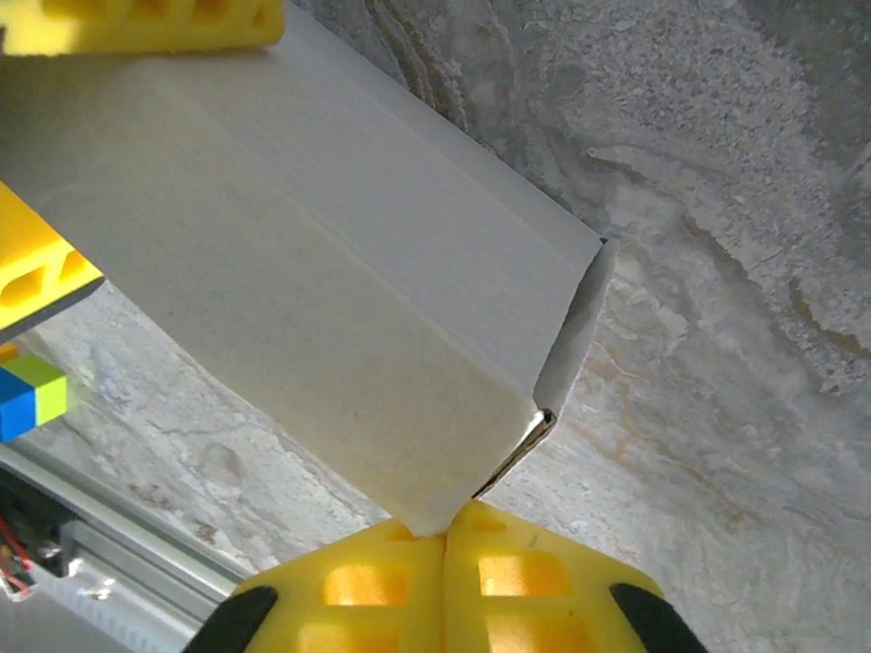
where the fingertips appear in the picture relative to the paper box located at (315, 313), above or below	below
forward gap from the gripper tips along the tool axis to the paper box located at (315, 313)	16 millimeters
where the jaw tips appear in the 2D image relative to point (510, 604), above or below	above
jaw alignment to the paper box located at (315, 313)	left by 22 millimeters, then up by 34 millimeters
